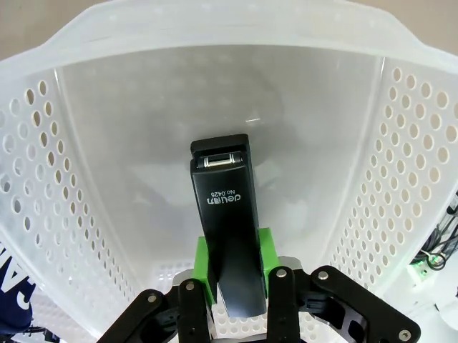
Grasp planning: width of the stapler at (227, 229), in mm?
Measured across, the stapler at (227, 229) comes to 27 mm.
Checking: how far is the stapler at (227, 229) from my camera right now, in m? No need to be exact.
Relative to the camera, the stapler at (227, 229) sits at a depth of 0.13 m.
